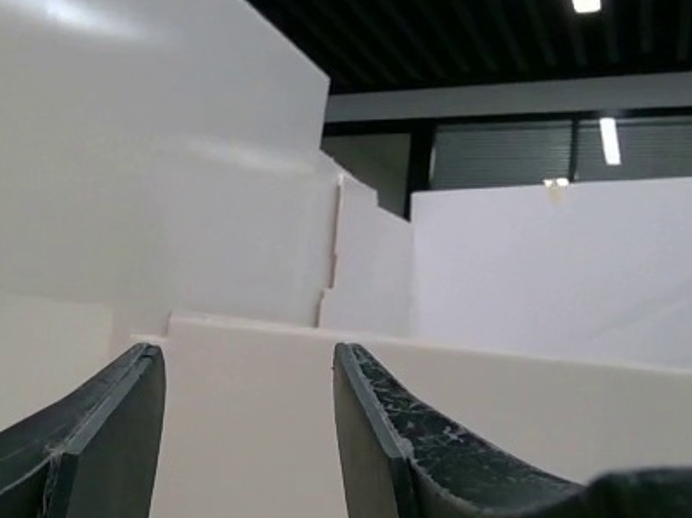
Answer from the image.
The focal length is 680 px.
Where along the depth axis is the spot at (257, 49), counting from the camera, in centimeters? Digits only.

139.7

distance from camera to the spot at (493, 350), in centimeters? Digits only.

81.5

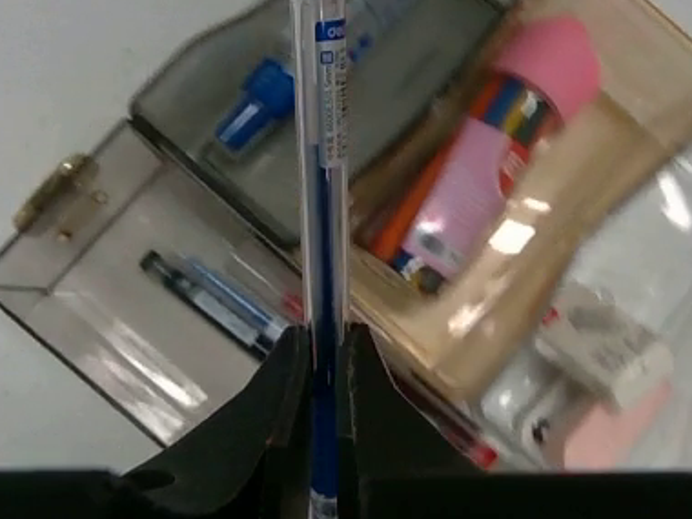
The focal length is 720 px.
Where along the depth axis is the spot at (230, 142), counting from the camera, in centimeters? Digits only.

29.4

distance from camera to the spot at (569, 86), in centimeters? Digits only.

28.3

